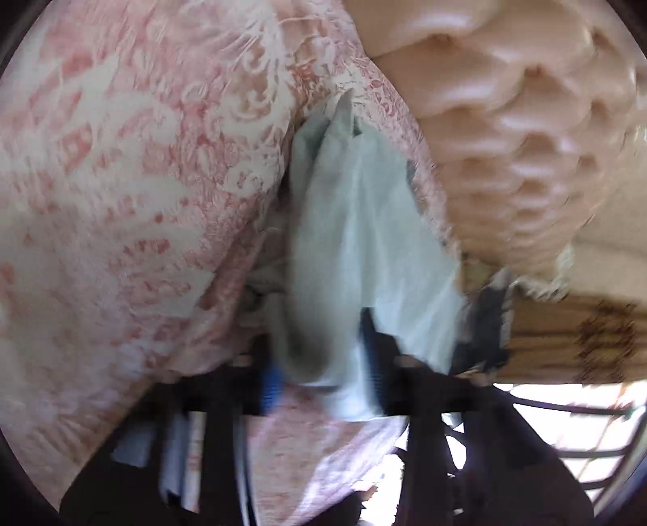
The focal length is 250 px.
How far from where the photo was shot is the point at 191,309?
0.088 m

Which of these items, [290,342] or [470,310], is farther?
[470,310]

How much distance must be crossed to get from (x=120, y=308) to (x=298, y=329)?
2.89 inches

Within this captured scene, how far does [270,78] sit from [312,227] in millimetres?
82

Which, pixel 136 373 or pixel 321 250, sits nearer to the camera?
pixel 136 373

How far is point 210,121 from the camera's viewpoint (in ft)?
0.266

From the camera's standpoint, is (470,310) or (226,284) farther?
(470,310)

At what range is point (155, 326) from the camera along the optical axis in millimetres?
74

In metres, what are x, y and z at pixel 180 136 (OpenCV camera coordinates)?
(-0.053, -0.045, 0.072)

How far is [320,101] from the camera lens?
0.144 metres

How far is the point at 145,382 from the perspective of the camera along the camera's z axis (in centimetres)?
6.9

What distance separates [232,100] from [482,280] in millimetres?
921

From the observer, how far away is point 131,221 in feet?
0.206

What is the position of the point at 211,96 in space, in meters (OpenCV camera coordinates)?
(-0.046, -0.066, 0.078)

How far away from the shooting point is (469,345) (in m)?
0.699

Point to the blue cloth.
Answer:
(356, 251)

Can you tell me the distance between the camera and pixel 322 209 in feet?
0.387
